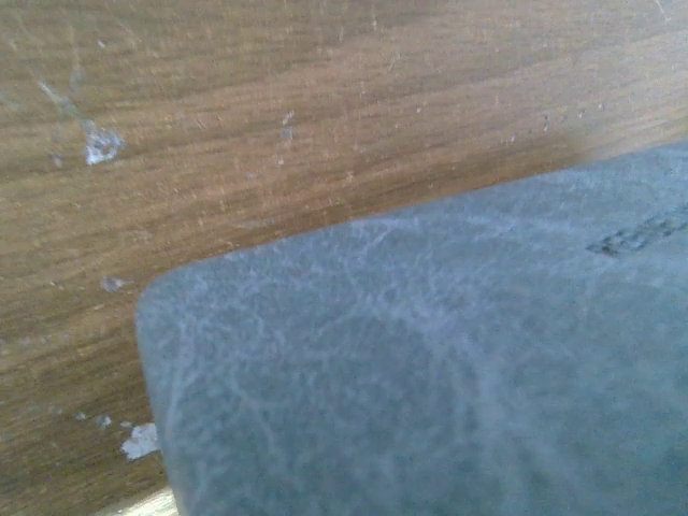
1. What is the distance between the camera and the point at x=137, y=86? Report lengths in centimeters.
Roughly 7 centimeters.
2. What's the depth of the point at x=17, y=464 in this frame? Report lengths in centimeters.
Roughly 7 centimeters.
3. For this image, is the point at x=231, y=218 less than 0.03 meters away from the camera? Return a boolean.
False
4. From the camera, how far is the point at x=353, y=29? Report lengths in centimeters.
Roughly 8 centimeters.
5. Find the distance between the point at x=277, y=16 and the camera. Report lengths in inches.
Roughly 3 inches.
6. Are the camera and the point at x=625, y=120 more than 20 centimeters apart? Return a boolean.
False
